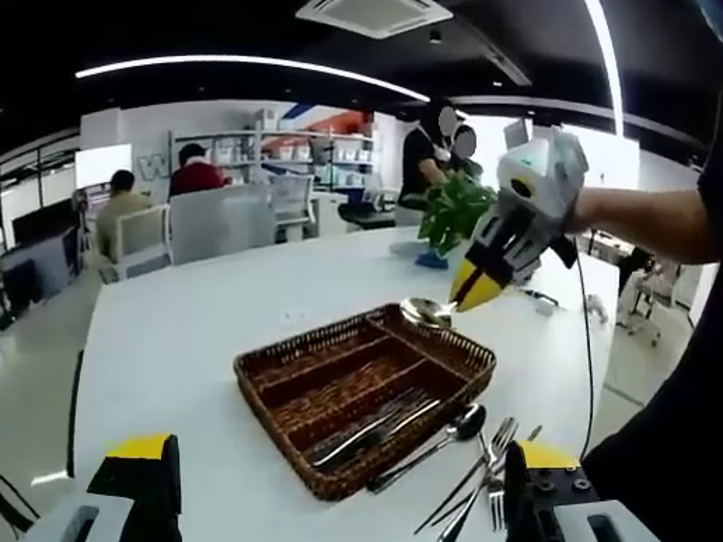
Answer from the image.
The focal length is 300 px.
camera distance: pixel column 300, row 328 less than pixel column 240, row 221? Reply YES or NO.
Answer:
YES
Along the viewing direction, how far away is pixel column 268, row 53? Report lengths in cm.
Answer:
291 cm
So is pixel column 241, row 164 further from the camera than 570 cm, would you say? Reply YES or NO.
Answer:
NO
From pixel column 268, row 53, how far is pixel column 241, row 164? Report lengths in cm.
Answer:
183 cm
